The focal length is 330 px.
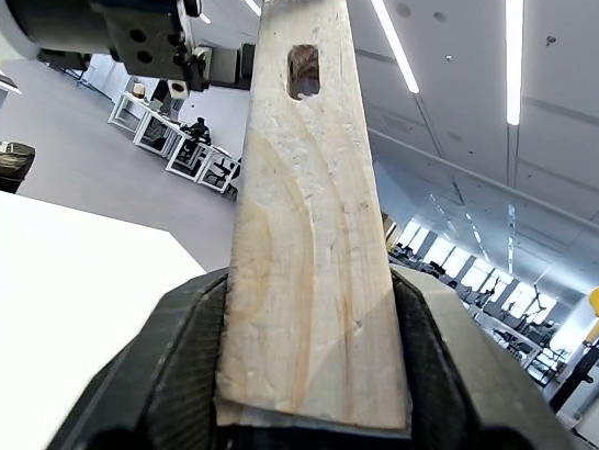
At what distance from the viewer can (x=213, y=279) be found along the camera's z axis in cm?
8.1

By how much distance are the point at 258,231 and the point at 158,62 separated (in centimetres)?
11.8

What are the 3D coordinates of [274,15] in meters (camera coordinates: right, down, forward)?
(-0.010, -0.082, 0.140)

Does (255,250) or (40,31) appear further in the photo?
(40,31)

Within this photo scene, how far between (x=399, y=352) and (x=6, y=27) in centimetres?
19.2

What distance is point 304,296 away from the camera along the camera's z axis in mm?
80

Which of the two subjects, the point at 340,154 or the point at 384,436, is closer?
the point at 384,436

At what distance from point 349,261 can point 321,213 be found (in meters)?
0.016

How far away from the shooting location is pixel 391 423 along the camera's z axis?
0.065m

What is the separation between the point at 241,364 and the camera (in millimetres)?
72

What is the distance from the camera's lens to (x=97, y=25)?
14.9 centimetres

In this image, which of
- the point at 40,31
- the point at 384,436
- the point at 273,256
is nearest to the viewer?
the point at 384,436

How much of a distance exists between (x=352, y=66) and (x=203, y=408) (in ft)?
0.365

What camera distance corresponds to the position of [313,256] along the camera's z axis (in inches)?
3.32

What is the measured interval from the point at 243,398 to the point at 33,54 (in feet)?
0.598

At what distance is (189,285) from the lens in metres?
0.076

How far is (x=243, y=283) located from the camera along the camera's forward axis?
82mm

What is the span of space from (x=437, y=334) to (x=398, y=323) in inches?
0.67

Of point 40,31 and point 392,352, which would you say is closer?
point 392,352

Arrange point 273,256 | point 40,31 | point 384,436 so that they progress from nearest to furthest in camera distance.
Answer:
point 384,436, point 273,256, point 40,31

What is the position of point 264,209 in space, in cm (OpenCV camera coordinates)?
(-1.0, -0.4, 9.3)

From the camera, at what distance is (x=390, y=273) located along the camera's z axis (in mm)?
82

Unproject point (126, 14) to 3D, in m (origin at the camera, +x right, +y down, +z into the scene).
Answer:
(-0.070, -0.084, 0.143)
